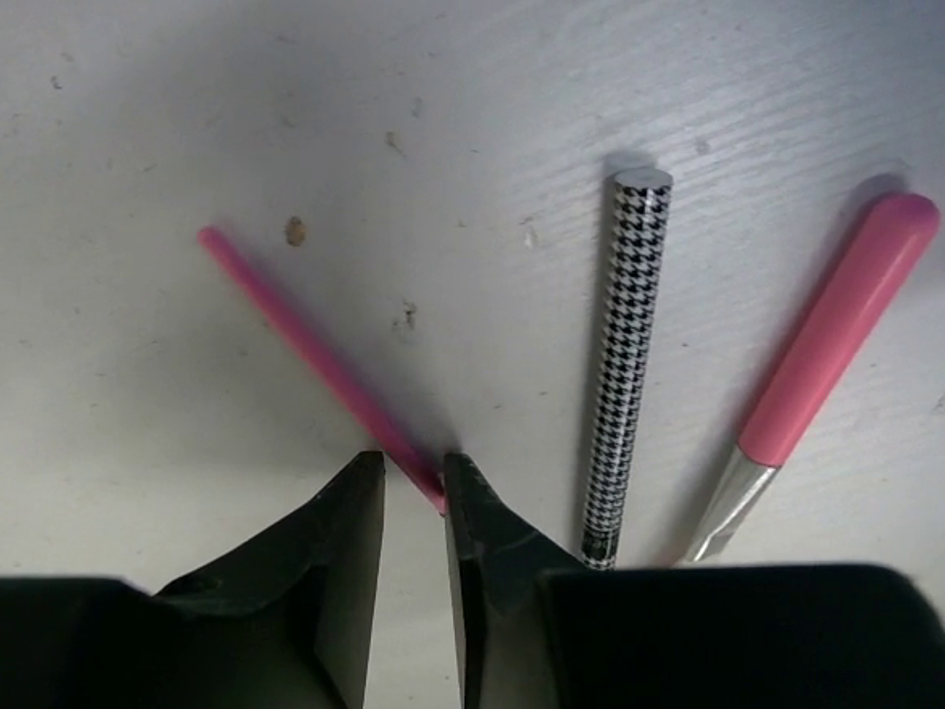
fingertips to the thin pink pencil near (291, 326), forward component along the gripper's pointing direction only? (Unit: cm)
about 0.7 centimeters
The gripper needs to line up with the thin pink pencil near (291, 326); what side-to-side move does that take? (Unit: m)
0.022 meters to the left
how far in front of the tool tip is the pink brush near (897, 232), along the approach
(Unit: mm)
about 7 millimeters
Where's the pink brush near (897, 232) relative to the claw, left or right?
right
